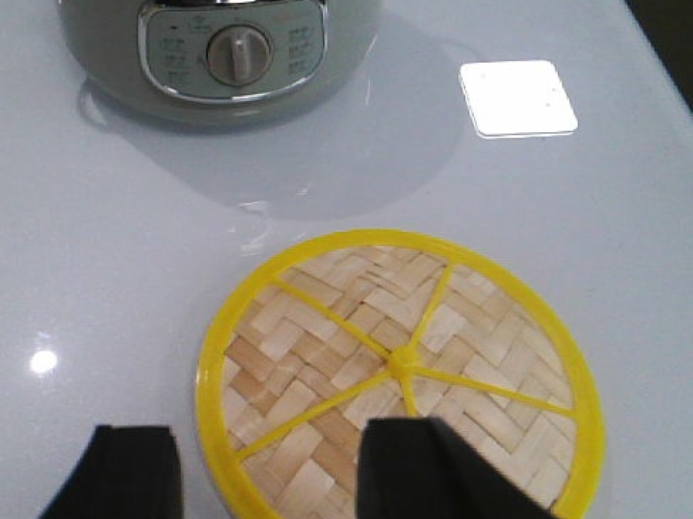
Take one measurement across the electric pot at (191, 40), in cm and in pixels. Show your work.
True size ≈ 21.9 cm
Opposite edges: (67, 41), (372, 41)
Apparent size = 372 − 67 = 305 px
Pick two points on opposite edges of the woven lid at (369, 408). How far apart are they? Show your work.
True size ≈ 22.1 cm
Opposite edges: (209, 467), (568, 335)
Apparent size = √((568 − 209)² + (467 − 335)²) = 382 px
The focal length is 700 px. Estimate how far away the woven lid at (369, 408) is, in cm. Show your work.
Depth = focal length × true size ÷ apparent size = 700 × 22.1 ÷ 382 = 40.5 cm
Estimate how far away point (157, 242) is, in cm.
47.1
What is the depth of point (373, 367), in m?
0.375
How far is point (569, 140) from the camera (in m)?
0.527
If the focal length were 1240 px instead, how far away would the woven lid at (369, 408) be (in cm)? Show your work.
Depth = focal length × true size ÷ apparent size = 1240 × 22.1 ÷ 382 = 71.7 cm
